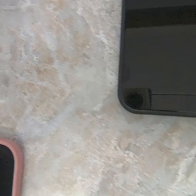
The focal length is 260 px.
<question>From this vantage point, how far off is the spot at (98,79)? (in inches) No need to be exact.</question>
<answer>Approx. 7 in</answer>
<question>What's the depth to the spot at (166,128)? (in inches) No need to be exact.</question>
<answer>Approx. 7 in</answer>
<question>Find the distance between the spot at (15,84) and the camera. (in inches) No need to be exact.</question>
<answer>Approx. 8 in</answer>
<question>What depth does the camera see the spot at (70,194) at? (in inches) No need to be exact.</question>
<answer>Approx. 7 in</answer>
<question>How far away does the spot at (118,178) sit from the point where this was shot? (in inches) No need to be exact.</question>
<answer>Approx. 7 in</answer>
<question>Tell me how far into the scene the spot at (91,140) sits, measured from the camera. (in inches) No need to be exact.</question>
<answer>Approx. 7 in</answer>
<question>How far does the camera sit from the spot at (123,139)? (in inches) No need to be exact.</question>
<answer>Approx. 7 in</answer>
